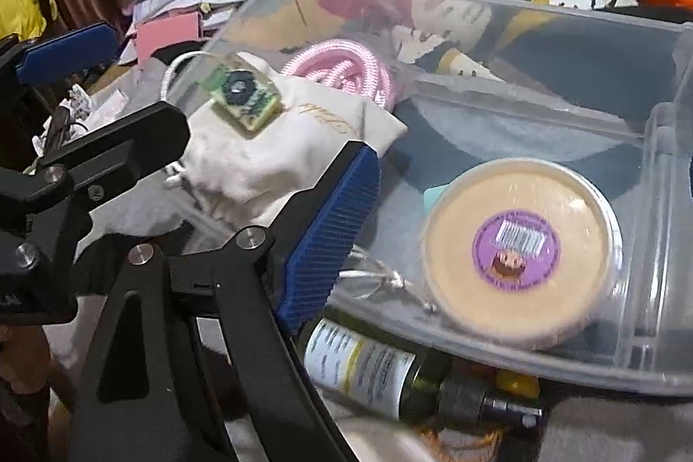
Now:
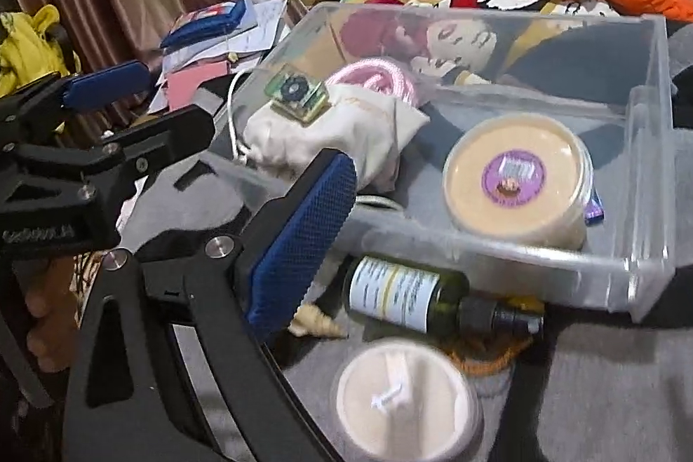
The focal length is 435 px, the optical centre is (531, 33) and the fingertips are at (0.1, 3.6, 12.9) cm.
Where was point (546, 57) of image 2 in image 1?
[549, 44]
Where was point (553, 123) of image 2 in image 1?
[568, 174]
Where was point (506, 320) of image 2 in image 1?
[497, 409]
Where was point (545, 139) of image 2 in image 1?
[559, 197]
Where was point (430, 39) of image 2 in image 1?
[415, 9]
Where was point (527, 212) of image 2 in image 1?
[532, 302]
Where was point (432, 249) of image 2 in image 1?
[407, 329]
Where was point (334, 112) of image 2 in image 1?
[286, 122]
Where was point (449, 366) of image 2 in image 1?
[426, 452]
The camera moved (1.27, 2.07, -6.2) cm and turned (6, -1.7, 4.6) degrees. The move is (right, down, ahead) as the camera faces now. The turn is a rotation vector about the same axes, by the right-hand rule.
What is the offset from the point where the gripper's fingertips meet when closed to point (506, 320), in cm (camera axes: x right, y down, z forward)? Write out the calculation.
In image 1: (497, 409)
Lens distortion: too large to triangulate
Depth by eye ~ 15.6 cm
Right of the camera ~ -1.0 cm
Down from the camera ~ 12.3 cm
From the fingertips = (right, down, depth) - fingertips = (-1.0, 12.3, 15.6) - (0.1, 3.6, 12.9) = (-1.1, 8.7, 2.7) cm
If I closed now, would that point be between the fingertips? no
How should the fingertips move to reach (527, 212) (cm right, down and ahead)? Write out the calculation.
In image 1: (532, 302)
Lens distortion: too large to triangulate
Depth by eye ~ 16.9 cm
Right of the camera ~ -0.2 cm
Down from the camera ~ 7.4 cm
From the fingertips = (right, down, depth) - fingertips = (-0.2, 7.4, 16.9) - (0.1, 3.6, 12.9) = (-0.3, 3.8, 4.0) cm
If I closed now, would that point be between the fingertips? no
